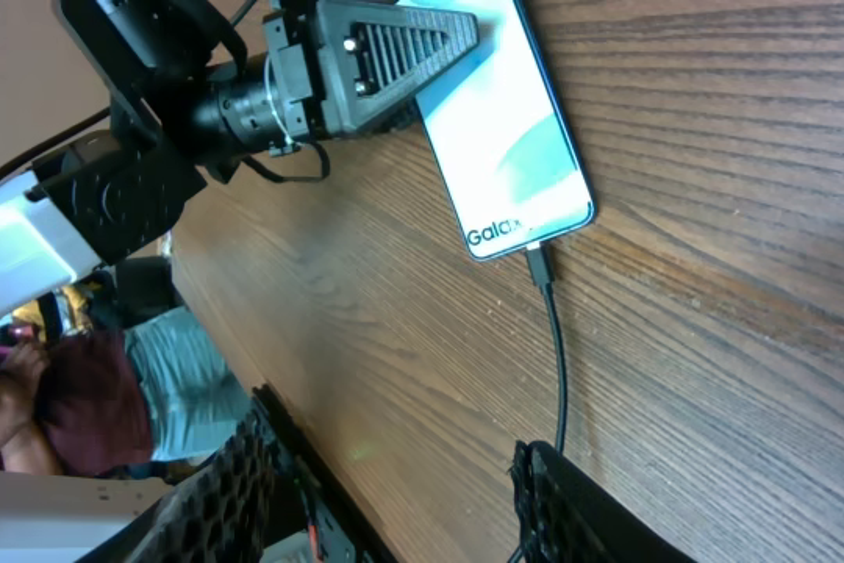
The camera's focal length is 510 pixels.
For the phone @ 494,122, what's the left/right correction for the gripper, in m? No need to be exact.
right 0.05
Forward gap along the tool axis between gripper tips and the phone @ 494,122, in m? No need to be exact. Number only.
0.21
Tell me whether the phone @ 494,122 is above or below the gripper axis in the wrist view, and how far. (Unit: m) No need to be exact.
up 0.03
